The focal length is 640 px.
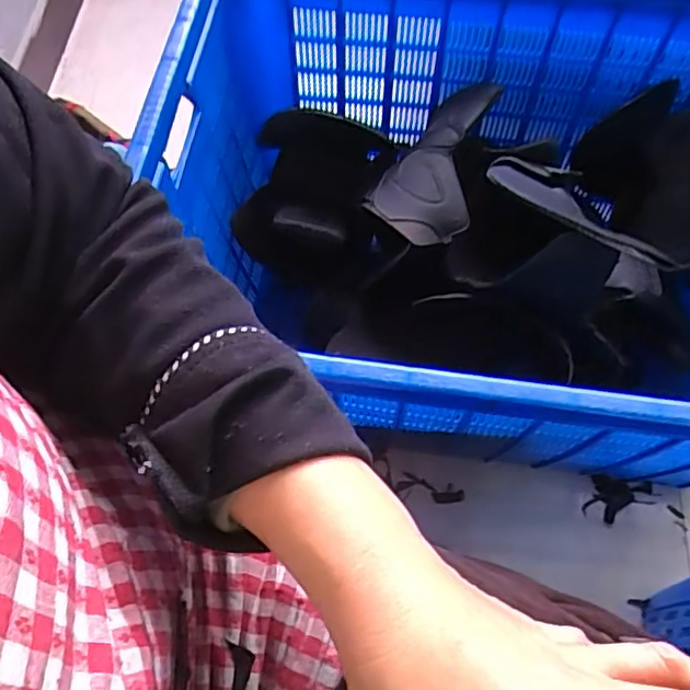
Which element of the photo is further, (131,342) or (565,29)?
(565,29)

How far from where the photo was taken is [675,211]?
780mm

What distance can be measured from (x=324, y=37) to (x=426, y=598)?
753 millimetres

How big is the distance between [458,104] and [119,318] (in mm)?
602

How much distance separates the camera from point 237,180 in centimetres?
85.6

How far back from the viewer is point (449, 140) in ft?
2.419

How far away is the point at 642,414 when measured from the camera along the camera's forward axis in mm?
479

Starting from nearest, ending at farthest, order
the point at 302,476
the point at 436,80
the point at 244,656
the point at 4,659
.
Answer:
the point at 4,659
the point at 302,476
the point at 244,656
the point at 436,80

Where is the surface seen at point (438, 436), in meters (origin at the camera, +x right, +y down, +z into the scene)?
(0.121, 0.119, 0.825)

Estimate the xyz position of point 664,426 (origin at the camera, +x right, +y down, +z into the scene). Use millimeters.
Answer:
(242, 62, 482)

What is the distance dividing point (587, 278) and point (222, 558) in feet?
1.523

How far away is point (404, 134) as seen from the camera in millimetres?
898

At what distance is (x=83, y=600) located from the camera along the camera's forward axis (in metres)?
0.207

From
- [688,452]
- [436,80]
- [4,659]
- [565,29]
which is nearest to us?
[4,659]

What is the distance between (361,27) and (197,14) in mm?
213

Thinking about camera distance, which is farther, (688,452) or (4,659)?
(688,452)

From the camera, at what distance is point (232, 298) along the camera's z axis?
0.298m

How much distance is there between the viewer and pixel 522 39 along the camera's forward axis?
0.771 m

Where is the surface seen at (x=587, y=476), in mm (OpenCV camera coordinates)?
(318, 173, 834)

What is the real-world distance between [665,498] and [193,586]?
0.697 meters

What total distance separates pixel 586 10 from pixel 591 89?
0.113 metres

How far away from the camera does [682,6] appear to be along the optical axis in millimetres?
752
